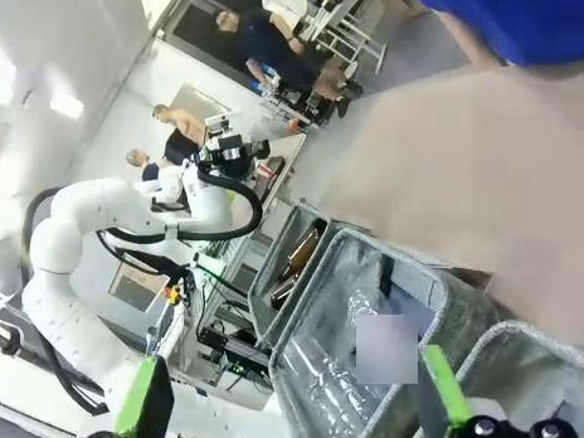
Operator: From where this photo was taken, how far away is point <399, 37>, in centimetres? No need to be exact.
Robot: Approx. 413 cm
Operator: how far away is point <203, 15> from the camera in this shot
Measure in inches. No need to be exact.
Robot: Approx. 207 in
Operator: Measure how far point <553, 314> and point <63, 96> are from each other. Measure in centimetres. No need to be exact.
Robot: Approx. 440 cm
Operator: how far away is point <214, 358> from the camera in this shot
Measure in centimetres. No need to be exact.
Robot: Approx. 223 cm
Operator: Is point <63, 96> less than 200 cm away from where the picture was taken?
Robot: No
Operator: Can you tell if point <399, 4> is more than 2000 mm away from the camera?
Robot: Yes
